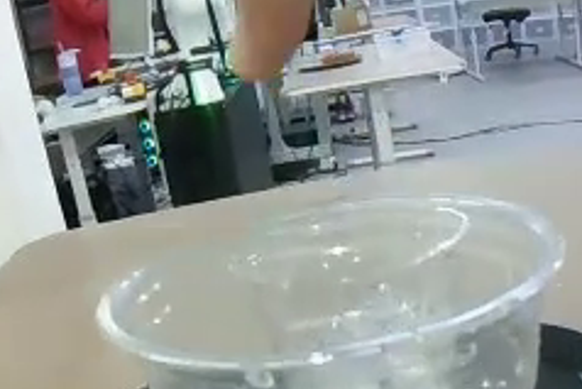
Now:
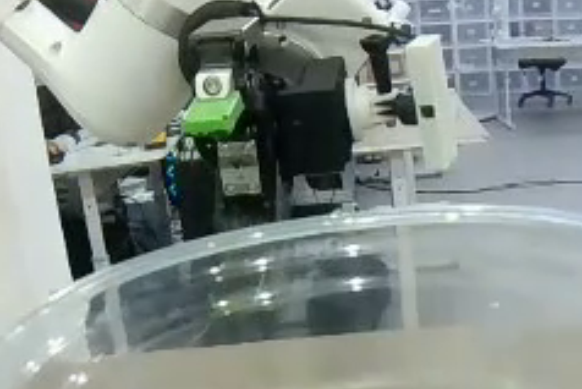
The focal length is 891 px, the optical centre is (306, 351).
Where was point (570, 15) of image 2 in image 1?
out of view
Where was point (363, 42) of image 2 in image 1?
out of view
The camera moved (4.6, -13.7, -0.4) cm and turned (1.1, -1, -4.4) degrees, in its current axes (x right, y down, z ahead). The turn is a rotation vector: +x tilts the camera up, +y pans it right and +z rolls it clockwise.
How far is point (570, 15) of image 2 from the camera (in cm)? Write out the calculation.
In image 1: out of view, so can't triangulate
Depth ≈ 547.4 cm
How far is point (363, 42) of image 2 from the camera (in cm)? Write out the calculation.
In image 1: out of view, so can't triangulate
Depth ≈ 51.6 cm
